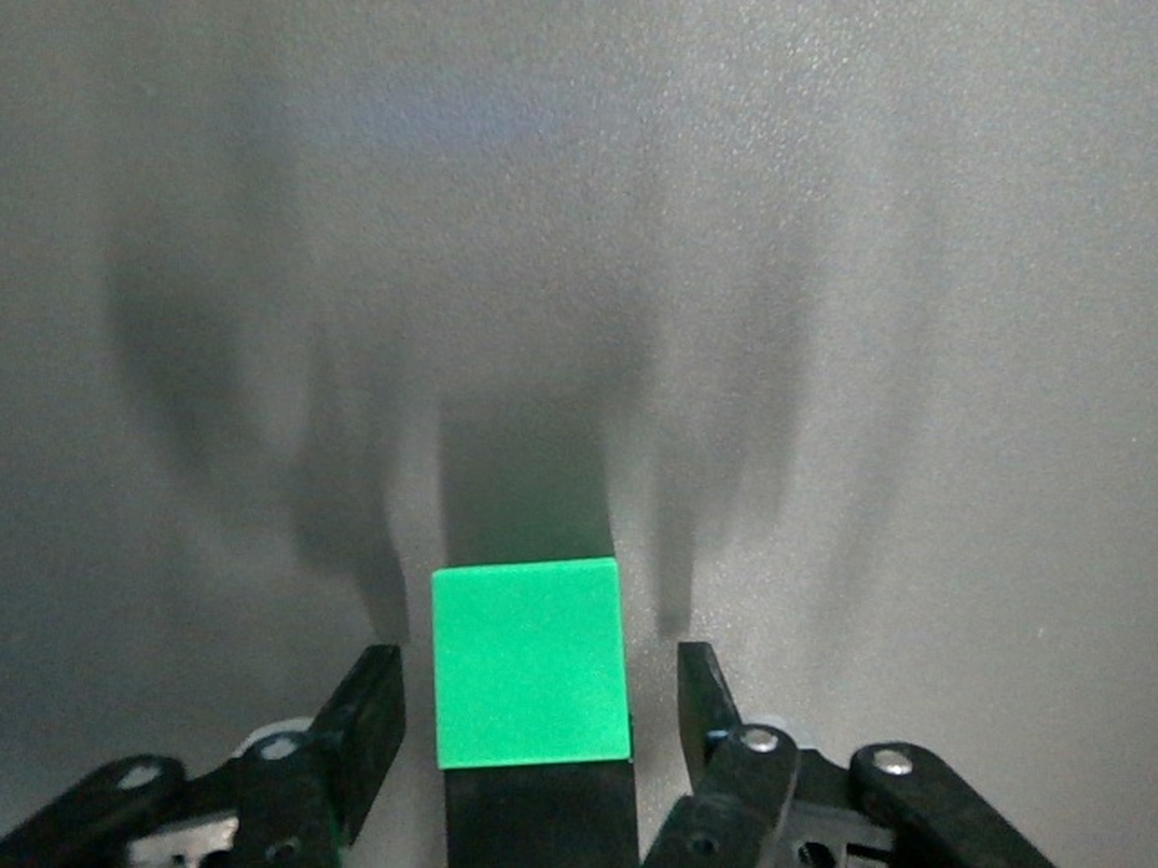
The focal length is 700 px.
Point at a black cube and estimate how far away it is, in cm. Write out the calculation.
Location: (543, 818)
Edges: (446, 814), (635, 814)
Apparent size = 635 - 446 = 189 px
Real size ≈ 3.6 cm
Depth = focal length * real size / apparent size = 700 * 3.6 / 189 = 13.3 cm
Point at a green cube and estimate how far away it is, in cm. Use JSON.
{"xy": [529, 659], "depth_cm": 12.9}
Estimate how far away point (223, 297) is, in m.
0.143
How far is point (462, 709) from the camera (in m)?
0.128
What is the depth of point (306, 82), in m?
0.132
